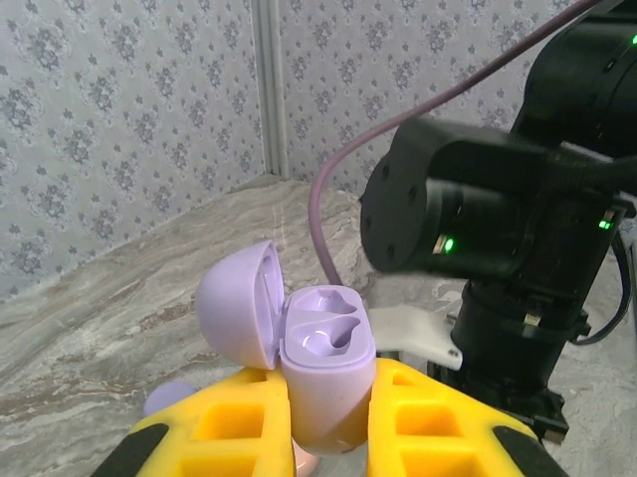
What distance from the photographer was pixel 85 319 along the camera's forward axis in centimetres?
48.3

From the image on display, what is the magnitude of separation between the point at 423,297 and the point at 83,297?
456mm

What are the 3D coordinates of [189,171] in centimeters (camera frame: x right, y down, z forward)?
(-24.3, -12.9, 74.6)

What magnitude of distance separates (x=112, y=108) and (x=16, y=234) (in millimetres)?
225

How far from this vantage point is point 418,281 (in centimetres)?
54.6

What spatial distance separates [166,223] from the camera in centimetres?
72.1

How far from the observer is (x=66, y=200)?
561mm

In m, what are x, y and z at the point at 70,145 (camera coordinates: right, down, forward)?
(-0.349, -0.132, 0.548)

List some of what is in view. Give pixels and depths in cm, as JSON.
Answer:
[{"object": "open lilac case", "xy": [324, 343], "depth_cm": 7.7}]

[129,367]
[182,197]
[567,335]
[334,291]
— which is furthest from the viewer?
[182,197]

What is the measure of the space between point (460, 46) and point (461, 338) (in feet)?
1.934

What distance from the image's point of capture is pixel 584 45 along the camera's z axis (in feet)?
0.504

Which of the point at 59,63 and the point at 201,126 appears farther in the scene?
the point at 201,126

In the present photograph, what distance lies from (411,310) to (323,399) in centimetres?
16.4

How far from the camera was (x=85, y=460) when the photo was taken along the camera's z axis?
332 millimetres

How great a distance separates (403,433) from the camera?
0.067 m

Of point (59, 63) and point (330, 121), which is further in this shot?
point (330, 121)

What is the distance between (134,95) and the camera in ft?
2.019
